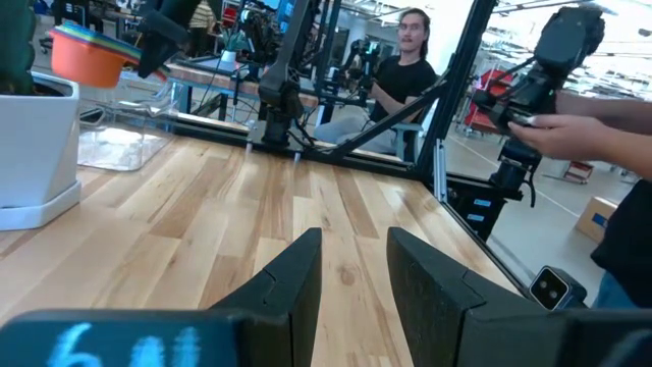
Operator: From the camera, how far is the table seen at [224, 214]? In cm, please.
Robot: About 45.9 centimeters from the camera.
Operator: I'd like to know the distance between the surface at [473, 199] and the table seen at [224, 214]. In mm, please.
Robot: They're about 639 millimeters apart.
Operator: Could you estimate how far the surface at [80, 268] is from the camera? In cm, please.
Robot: 30.7 centimeters or so.
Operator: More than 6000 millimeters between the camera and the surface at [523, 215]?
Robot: nope
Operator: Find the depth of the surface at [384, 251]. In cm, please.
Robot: The depth is 46.9 centimeters.
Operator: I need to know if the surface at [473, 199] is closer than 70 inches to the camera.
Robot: yep
